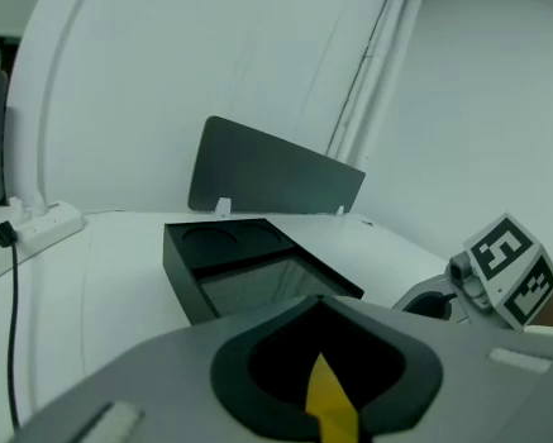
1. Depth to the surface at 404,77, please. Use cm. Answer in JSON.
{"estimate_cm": 79}
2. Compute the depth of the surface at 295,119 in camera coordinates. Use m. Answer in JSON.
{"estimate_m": 0.66}
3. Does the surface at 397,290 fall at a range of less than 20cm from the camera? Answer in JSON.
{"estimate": false}
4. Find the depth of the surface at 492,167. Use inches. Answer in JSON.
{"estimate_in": 21}
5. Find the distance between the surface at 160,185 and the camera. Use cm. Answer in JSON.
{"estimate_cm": 50}
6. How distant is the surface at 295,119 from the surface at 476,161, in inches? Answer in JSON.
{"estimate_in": 37}
